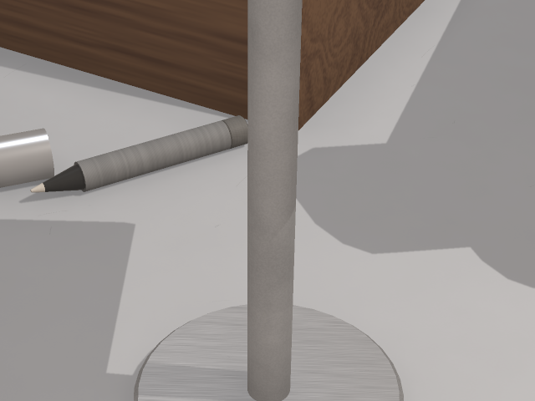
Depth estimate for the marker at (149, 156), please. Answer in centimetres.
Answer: 63.1
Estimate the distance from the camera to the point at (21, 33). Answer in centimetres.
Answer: 74.0
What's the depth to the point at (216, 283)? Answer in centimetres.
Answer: 56.6
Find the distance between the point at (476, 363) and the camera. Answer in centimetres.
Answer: 52.4
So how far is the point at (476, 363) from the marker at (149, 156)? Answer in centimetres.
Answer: 21.1
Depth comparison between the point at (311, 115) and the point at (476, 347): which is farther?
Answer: point at (311, 115)
